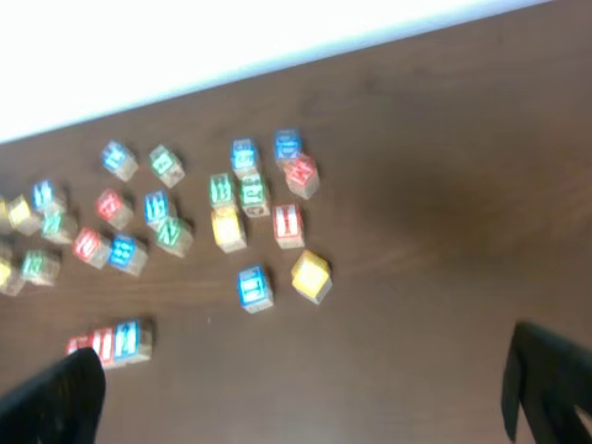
Quick question, how long is the cube seen at column 255, row 296, in centimetres? A rough figure will do. Reply in plain English. -> Best guess, 5 centimeters.
I'm curious how wide the yellow block seen at column 311, row 269 is. In centimetres, please. A rough figure will do. Reply in plain English. -> It's about 4 centimeters across.
I need the width of the cube seen at column 255, row 296. In centimetres, please. A rough figure will do. Reply in plain English. -> That'd be about 3 centimeters.
Range to the yellow block seen at column 311, row 269, in centimetres? A rough figure will do. Reply in plain English. -> I'd say 43 centimeters.
